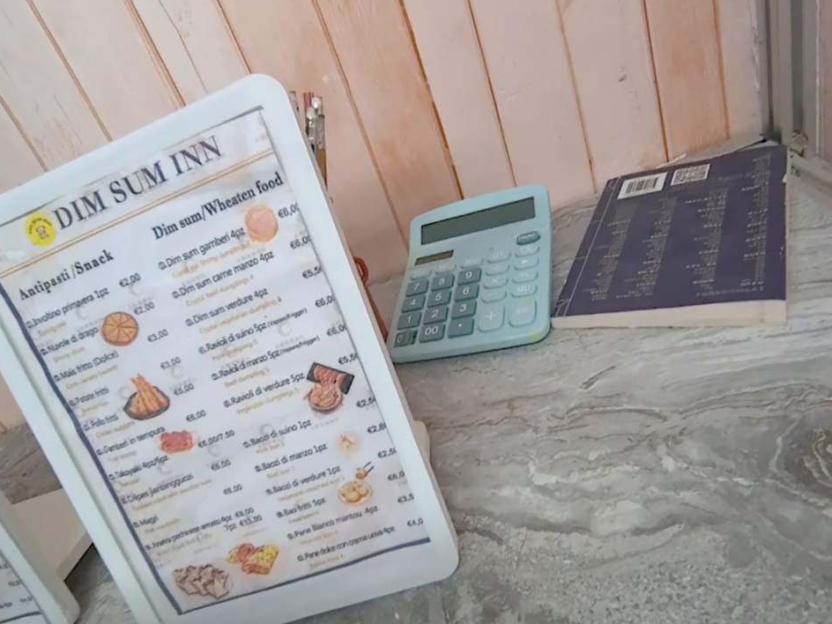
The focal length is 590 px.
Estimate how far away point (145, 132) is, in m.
0.24
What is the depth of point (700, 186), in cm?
44.2
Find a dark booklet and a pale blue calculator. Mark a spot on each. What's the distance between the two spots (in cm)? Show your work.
Dark booklet: pixel (684, 243), depth ≈ 39.6 cm
Pale blue calculator: pixel (478, 269), depth ≈ 45.3 cm
Gap across the image ≈ 13.2 cm
Depth gap = 45.3 − 39.6 = 5.7 cm
Straight-line distance = √(gap across the image² + depth gap²) = √(13.2² + 5.7²) = 14.4 cm
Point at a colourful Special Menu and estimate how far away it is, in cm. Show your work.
Location: (161, 284)
Edges: (112, 175), (280, 586)
Apparent span = √((280 − 112)² + (586 − 175)²) = 444 px
True span ≈ 19.8 cm
Depth = focal length × true span ÷ apparent span = 590 × 19.8 ÷ 444 = 26.3 cm
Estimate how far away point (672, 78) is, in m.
0.51
